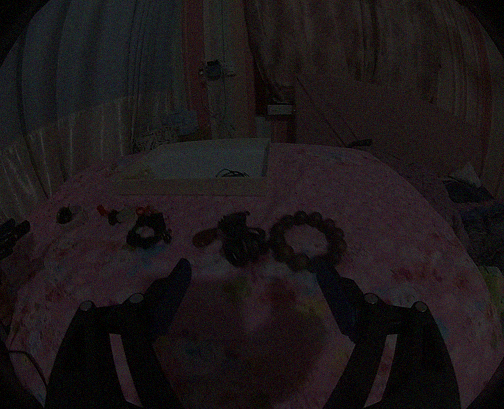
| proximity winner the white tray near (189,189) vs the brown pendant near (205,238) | the brown pendant |
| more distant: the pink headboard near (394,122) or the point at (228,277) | the pink headboard near (394,122) |
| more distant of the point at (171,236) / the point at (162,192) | the point at (162,192) |
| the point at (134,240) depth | 21.6 cm |
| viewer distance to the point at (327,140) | 98.3 cm |
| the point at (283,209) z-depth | 26.9 cm |
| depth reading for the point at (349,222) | 24.1 cm |
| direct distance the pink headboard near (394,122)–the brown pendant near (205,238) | 126.9 cm |
